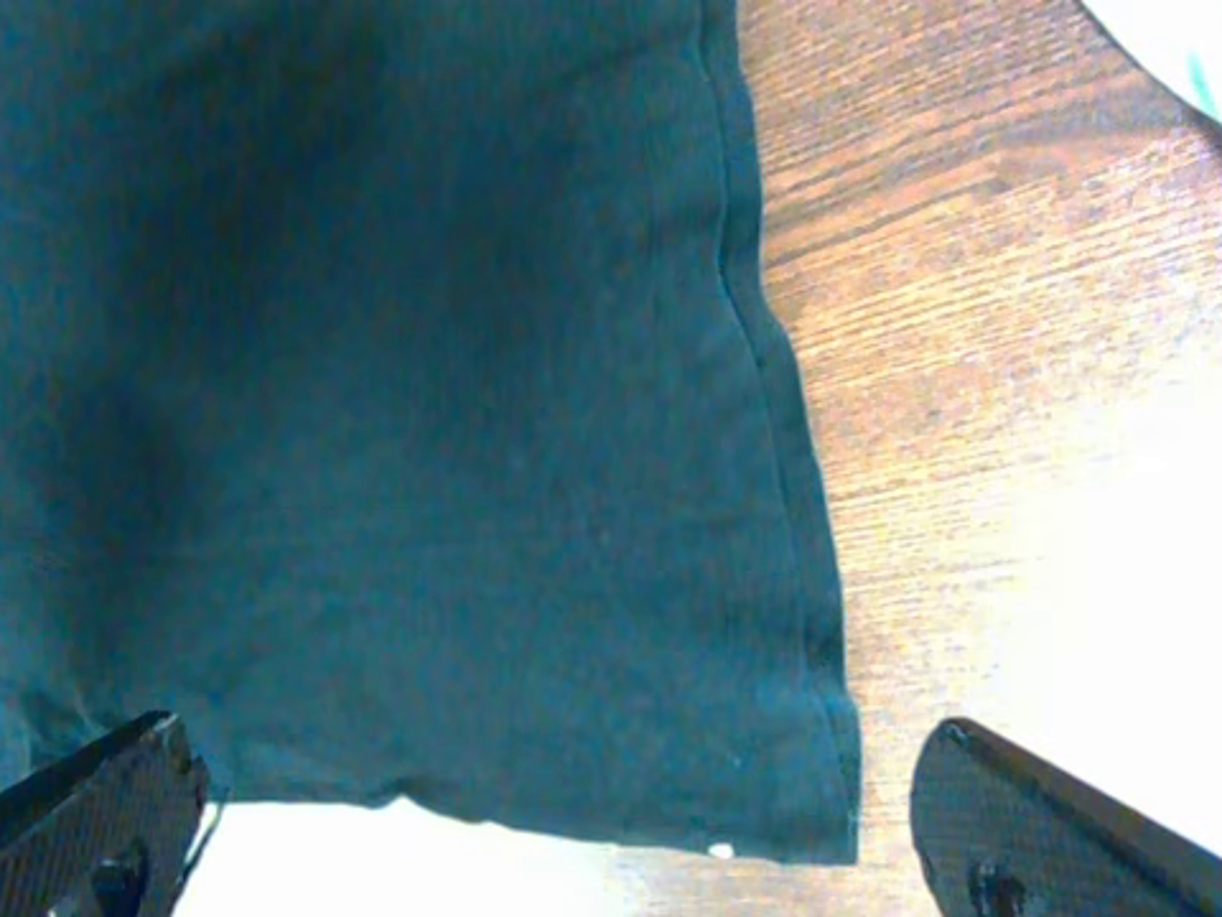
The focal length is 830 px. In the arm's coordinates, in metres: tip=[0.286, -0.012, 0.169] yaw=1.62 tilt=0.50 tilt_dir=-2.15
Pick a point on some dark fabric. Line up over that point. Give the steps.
Dark fabric: pixel (283, 345)
Spot straight below the gripper: (793, 497)
Offset right in the picture ~ -0.201 m
Offset up in the picture ~ 0.045 m
Picture right, in the arm's axes = (cos(yaw), sin(yaw)) = (cos(1.62), sin(1.62)) = (-0.049, 0.999)
Picture up, in the arm's axes = (-sin(yaw), cos(yaw)) = (-0.999, -0.049)
Move = offset right * picture right + offset up * picture up = -0.201 * (-0.049, 0.999) + 0.045 * (-0.999, -0.049) = (-0.035, -0.203) m
Goal = tip + move = (0.286, -0.012) + (-0.035, -0.203) = (0.251, -0.215) m
Length of the move = sqrt((-0.035)**2 + (-0.203)**2) = 0.206 m
Lined up before moving (within 0.02 m)? 0.206 >= 0.02, so no
